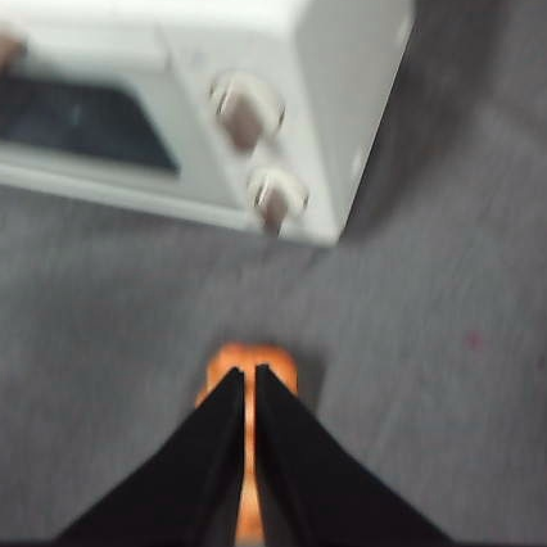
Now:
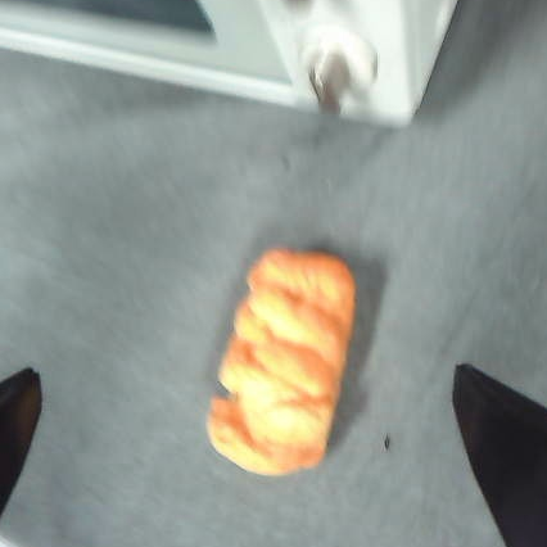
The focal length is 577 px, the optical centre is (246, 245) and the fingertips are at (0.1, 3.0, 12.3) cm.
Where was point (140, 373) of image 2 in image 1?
[106, 462]
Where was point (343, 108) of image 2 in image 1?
[282, 230]
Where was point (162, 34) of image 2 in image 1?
[135, 171]
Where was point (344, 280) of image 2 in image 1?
[288, 370]
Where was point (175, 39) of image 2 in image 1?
[146, 175]
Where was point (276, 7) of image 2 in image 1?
[228, 153]
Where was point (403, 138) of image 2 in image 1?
[335, 256]
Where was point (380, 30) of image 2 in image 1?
[306, 171]
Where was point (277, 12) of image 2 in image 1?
[229, 157]
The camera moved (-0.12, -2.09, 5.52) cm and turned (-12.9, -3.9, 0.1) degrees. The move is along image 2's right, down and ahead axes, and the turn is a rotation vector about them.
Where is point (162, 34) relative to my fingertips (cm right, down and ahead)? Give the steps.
Same point in image 1: (135, 171)
Lens distortion: small
Without the rotation = (135, 171) rotated by (12.9, 3.9, -0.1) degrees = (170, 34)
Parallax in x = 170 - 162 = 8 px, too small to triangulate
Estimated depth ≈ 32.4 cm
Right of the camera = (x - centre x) × depth / focal length = (162 - 246) × 32.4 / 577 = -4.7 cm
Down from the camera = (y - centre y) × depth / focal length = (34 - 245) × 32.4 / 577 = -11.8 cm
From the fingertips = (right, down, depth) - fingertips = (-4.7, -11.8, 32.4) - (0.1, 3.0, 12.3) = (-4.8, -14.8, 20.1) cm
Would the fingertips close on that exact spot? no
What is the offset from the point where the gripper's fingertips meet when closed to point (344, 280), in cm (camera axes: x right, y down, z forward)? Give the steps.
Same point in image 1: (288, 370)
Lens distortion: small
Without the rotation = (288, 370) rotated by (12.9, 3.9, -0.1) degrees = (327, 238)
Parallax in y = 238 - 280 = -42 px
Pixels from centre = 238 - 245 = -7 px
Depth = (focal length × move down - pixels from centre × move ahead) / parallax = (577 × (-2.09) - (-7) × 5.52) / (-42) = (-1205.93 - (-38.64)) / (-42) = -1167.29 / (-42) = 27.8 cm
Right of the camera = (x - centre x) × depth / focal length = (344 - 246) × 27.8 / 577 = 4.7 cm
Down from the camera = (y - centre y) × depth / focal length = (280 - 245) × 27.8 / 577 = 1.7 cm
From the fingertips = (right, down, depth) - fingertips = (4.7, 1.7, 27.8) - (0.1, 3.0, 12.3) = (4.6, -1.3, 15.5) cm
Would the fingertips close on that exact spot? no
